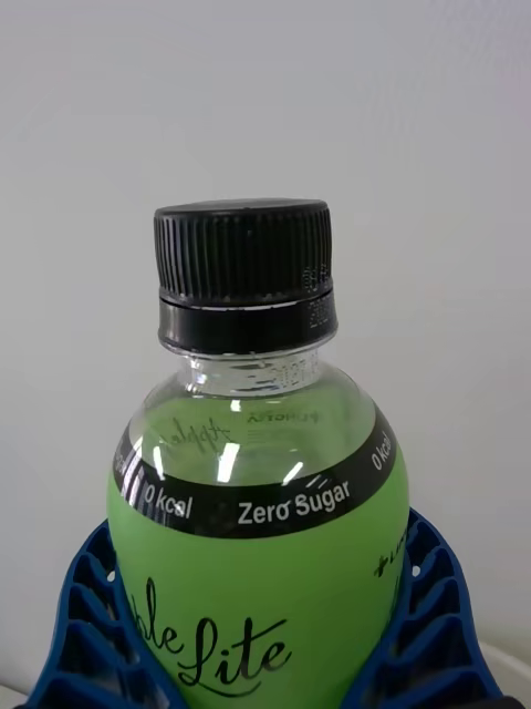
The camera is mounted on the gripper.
From where the camera stands, is pixel (103, 394) or pixel (226, 105) closer? Answer: Pixel (226, 105)
In this picture, how far from the camera is pixel (18, 646) (mm)? Answer: ~515 mm
Give the depth of pixel (136, 186) relative to the camera. Use mm. Answer: ~285 mm
What's the spatial distance between pixel (103, 394) and pixel (47, 526) (mm)? Answer: ~159 mm
Compute the depth of pixel (113, 90) in camera coordinates. Use mm. Answer: ~271 mm
Could you estimate how far pixel (66, 119) is from the camera (mm)? Answer: ~284 mm
how far between pixel (18, 646) and pixel (66, 119)
Use mm. Answer: ~579 mm
